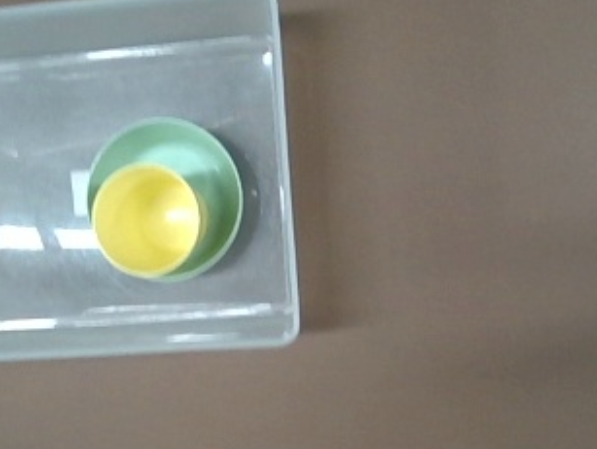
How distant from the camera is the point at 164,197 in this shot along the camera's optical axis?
544 mm

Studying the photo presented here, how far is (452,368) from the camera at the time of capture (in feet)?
1.949

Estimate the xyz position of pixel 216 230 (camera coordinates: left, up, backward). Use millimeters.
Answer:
(60, -5, -558)

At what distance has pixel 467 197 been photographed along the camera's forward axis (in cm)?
59.4

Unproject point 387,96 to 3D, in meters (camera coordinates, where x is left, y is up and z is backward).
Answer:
(-0.070, 0.099, -0.599)

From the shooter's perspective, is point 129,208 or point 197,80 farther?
point 197,80

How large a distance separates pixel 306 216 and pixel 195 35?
0.537 feet

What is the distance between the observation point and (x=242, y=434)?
0.608 meters

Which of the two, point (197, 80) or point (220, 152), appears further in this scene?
point (197, 80)

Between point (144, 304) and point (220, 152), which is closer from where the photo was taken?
point (220, 152)

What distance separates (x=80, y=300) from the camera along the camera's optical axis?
2.032 feet

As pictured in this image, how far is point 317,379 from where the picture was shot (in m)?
0.603

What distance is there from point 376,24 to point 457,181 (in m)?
0.137

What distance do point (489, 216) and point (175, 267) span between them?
24.6 cm

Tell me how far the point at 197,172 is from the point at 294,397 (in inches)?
7.73

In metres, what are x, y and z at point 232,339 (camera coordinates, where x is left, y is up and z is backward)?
(0.047, -0.082, -0.531)

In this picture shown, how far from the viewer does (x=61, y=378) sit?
2.037 feet

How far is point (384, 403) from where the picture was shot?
59.9 centimetres

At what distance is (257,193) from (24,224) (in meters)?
0.195

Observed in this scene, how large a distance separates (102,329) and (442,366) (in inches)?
10.89

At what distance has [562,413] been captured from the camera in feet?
1.924
